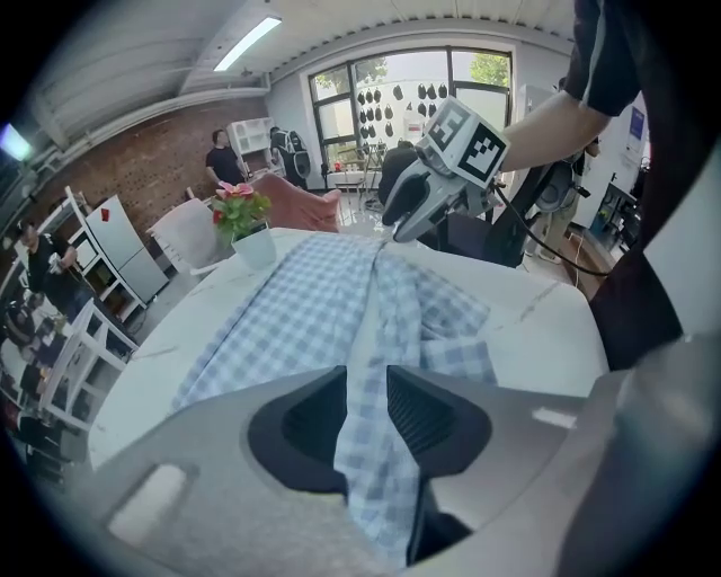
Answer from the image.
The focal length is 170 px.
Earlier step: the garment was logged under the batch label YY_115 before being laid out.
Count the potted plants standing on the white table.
One potted plant
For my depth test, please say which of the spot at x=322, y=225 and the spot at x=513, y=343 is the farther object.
The spot at x=322, y=225
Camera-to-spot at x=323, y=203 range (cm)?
Approx. 109.0 cm
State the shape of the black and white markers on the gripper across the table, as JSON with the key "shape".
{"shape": "square"}
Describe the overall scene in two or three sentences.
A gripper holds part of a blue and white checked cloth item lying on a white table, while a second gripper with black and white markers is held over the table. A potted plant stands on the table. Behind it is a bright room with a brick wall, a large window, and other people in the background.
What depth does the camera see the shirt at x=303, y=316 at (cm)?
Approx. 20.0 cm
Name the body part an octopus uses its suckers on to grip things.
An octopus grips things with the suckers on its arms.
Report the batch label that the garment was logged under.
The garment was logged under the batch label YY_115.
